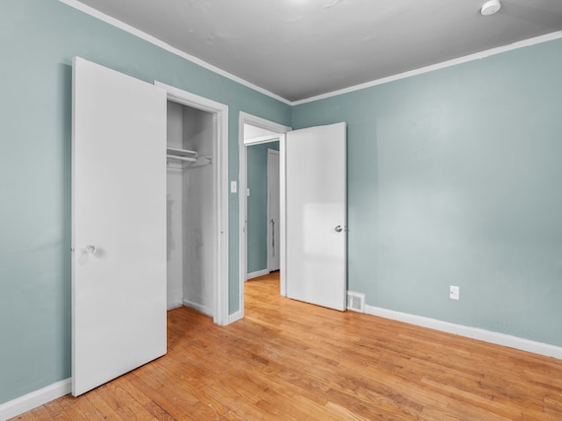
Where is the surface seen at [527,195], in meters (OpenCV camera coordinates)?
(2.03, -0.12, 2.47)

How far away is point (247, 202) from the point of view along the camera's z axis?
4925mm

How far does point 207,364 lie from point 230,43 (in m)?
2.55

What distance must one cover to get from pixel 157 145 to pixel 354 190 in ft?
6.96

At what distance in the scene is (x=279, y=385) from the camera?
2.03 m

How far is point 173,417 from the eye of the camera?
1730mm

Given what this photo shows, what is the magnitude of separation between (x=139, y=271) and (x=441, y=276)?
2.67 metres

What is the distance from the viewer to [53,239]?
1.90 meters

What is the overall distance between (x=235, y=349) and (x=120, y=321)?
0.92 m

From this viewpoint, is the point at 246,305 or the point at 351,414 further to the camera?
the point at 246,305

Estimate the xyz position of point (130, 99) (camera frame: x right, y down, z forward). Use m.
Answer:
(-1.05, -0.78, 2.13)

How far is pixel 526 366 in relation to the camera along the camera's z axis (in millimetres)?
2258

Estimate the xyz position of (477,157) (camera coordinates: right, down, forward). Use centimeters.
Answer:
(175, -47, 268)

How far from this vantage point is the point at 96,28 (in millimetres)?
2085

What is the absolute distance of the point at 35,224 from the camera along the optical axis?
1824 millimetres

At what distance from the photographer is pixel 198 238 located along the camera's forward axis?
3409mm

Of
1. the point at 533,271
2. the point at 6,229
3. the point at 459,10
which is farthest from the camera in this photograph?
the point at 533,271

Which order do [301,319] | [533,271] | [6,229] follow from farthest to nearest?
[301,319], [533,271], [6,229]

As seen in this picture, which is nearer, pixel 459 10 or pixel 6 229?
pixel 6 229

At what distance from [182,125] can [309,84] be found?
5.11 ft

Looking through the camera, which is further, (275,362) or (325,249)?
(325,249)

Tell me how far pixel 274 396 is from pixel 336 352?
2.46ft

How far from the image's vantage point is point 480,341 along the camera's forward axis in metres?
2.66
